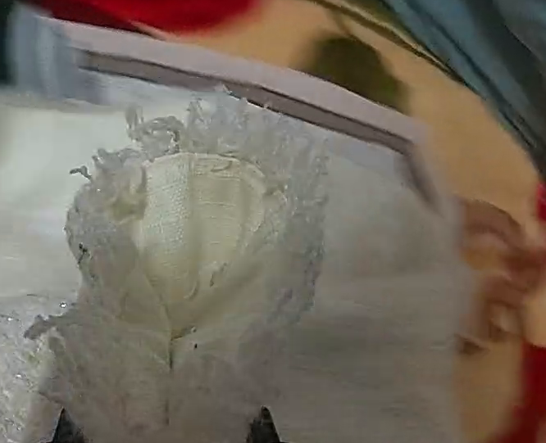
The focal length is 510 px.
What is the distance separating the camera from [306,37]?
42.4 centimetres

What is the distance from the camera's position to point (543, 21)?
0.321 m

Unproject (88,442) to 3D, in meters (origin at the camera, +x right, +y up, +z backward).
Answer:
(-0.032, -0.041, -0.081)

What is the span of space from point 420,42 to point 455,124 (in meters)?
0.095

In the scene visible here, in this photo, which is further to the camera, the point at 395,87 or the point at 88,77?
the point at 395,87

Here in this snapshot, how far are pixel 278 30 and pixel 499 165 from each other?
244 millimetres

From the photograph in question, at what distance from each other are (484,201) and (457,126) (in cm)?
7.6

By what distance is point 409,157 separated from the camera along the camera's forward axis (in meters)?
0.402

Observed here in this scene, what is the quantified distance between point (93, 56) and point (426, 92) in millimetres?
303

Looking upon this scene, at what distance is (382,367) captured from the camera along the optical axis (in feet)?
0.801

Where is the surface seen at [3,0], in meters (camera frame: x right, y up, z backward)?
(-0.174, 0.153, -0.279)

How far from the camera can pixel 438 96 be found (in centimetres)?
45.6

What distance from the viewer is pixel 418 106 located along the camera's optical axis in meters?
0.439

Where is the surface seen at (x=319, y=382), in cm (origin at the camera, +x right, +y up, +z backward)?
(2.4, -7.5, -22.8)

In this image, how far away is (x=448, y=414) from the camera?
245mm

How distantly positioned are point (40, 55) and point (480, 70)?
0.389 meters

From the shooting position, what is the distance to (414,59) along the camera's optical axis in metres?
0.468

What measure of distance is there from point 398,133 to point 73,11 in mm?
278

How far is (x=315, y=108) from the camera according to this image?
1.249 ft

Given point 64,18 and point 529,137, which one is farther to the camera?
point 529,137
